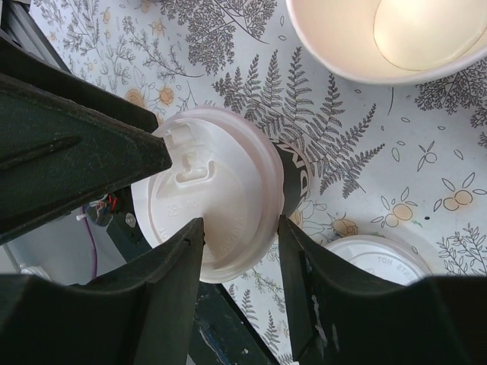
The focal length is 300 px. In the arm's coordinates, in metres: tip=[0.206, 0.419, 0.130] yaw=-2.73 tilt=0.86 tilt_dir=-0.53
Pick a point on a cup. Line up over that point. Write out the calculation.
Cup: pixel (236, 178)
Where the gripper would land: (241, 224)
Error right in the picture ≈ 0.002 m
Error up in the picture ≈ 0.024 m
Picture right, in the arm's axes = (cos(yaw), sin(yaw)) = (cos(-2.73), sin(-2.73)) = (-0.916, -0.400)
Picture up, in the arm's axes = (-sin(yaw), cos(yaw)) = (0.400, -0.916)
Move = error right · picture right + error up · picture up = 0.002 · (-0.916, -0.400) + 0.024 · (0.400, -0.916) = (0.008, -0.023) m
New position = tip + move = (0.206, 0.419) + (0.008, -0.023) = (0.214, 0.396) m
Distance to move = √(0.008² + (-0.023)²) = 0.024 m
Lined up already (within 0.02 m)? 0.024 ≥ 0.02, so no
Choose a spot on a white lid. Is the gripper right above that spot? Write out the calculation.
White lid: pixel (379, 256)
Where the gripper would land: (241, 224)
Error right in the picture ≈ 0.049 m
Error up in the picture ≈ -0.045 m
Picture right, in the arm's axes = (cos(yaw), sin(yaw)) = (cos(-2.73), sin(-2.73)) = (-0.916, -0.400)
Picture up, in the arm's axes = (-sin(yaw), cos(yaw)) = (0.400, -0.916)
Move = error right · picture right + error up · picture up = 0.049 · (-0.916, -0.400) + (-0.045) · (0.400, -0.916) = (-0.063, 0.022) m
New position = tip + move = (0.206, 0.419) + (-0.063, 0.022) = (0.143, 0.441) m
Distance to move = √((-0.063)² + 0.022²) = 0.067 m
Lined up (within 0.02 m)? 0.067 ≥ 0.02, so no
